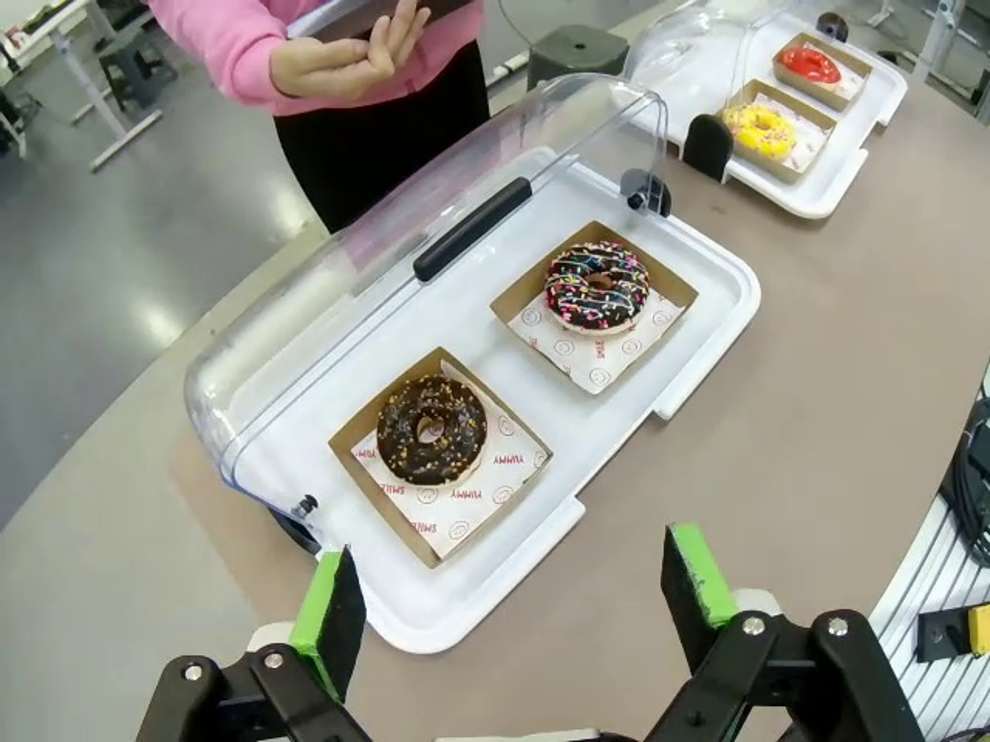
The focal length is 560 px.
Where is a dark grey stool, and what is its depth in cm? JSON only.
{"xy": [135, 65], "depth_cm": 235.3}
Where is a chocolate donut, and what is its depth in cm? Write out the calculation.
Position in the image: (430, 401)
Edge pixels: (378, 430), (486, 430)
Size in pixels = 486 − 378 = 108 px
Physical size ≈ 9.1 cm
Distance from the camera = focal length × physical size / size in pixels = 560 × 9.1 / 108 = 47.2 cm
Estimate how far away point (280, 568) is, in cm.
44.8
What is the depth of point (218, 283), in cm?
179.7
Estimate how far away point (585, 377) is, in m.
0.47
